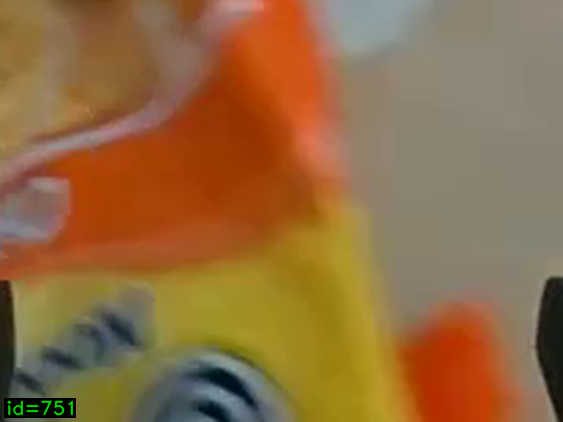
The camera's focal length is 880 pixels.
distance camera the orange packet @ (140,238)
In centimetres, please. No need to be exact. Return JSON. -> {"estimate_cm": 11}
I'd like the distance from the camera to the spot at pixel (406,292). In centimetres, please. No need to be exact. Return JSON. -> {"estimate_cm": 17}
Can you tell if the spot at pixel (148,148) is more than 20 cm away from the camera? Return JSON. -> {"estimate": false}
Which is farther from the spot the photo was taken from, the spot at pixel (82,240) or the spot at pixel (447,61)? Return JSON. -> {"estimate": "spot at pixel (447,61)"}
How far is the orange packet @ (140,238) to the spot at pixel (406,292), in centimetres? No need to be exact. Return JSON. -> {"estimate_cm": 7}
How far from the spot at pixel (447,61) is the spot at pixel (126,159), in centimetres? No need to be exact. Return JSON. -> {"estimate_cm": 8}
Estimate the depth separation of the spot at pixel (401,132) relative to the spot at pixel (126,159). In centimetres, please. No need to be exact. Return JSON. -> {"estimate_cm": 6}
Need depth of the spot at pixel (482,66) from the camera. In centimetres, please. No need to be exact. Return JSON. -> {"estimate_cm": 17}
